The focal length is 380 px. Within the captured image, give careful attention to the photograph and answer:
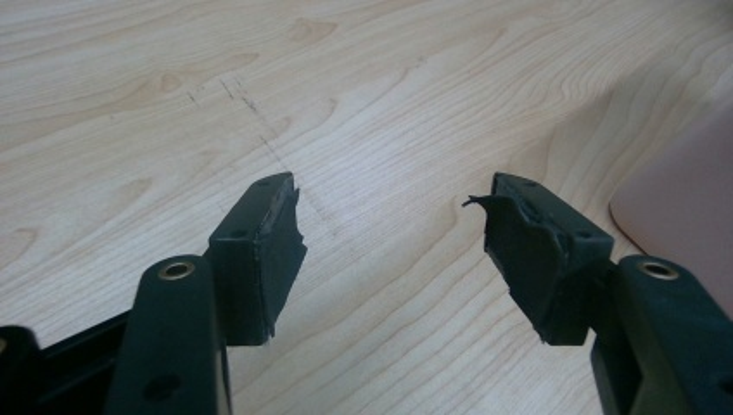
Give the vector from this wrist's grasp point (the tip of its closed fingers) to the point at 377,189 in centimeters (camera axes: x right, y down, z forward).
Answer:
(0.1, -0.6, 10.4)

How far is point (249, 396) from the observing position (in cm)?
15.1

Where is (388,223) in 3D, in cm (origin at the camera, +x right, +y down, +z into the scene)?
(1.1, 0.9, 20.2)

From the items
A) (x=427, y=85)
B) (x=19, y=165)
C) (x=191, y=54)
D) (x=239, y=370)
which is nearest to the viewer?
(x=239, y=370)

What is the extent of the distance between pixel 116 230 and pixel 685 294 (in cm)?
20.3

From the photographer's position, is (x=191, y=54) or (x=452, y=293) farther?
(x=191, y=54)

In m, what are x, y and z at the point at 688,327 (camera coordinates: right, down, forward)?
(0.049, 0.018, 0.057)

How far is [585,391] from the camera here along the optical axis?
17.6 cm

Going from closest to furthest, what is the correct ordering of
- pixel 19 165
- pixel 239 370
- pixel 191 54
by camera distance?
1. pixel 239 370
2. pixel 19 165
3. pixel 191 54

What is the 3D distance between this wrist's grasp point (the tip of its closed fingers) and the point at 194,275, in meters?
0.055

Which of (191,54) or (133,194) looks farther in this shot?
(191,54)

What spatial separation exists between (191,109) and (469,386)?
8.12 inches

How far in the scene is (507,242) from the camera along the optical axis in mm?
97

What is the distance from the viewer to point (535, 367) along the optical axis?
0.582 ft

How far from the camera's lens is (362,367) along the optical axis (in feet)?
0.538

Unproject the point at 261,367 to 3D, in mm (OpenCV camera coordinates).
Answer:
(-44, 67, 157)

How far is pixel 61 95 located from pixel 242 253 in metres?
0.203

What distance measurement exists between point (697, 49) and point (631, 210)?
263 millimetres

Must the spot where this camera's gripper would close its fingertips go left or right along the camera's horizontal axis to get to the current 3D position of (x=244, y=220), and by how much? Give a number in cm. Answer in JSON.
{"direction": "left", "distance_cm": 3.2}

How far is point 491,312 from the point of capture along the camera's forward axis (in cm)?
18.8

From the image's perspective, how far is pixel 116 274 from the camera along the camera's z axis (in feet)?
0.540

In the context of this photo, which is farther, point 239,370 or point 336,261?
point 336,261

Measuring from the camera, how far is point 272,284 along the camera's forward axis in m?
0.085

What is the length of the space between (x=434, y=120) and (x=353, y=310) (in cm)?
13.7

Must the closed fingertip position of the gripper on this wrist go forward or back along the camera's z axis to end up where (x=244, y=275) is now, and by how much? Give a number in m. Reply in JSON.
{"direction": "back", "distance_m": 0.030}

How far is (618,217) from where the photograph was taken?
0.737ft

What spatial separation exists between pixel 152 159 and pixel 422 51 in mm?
198
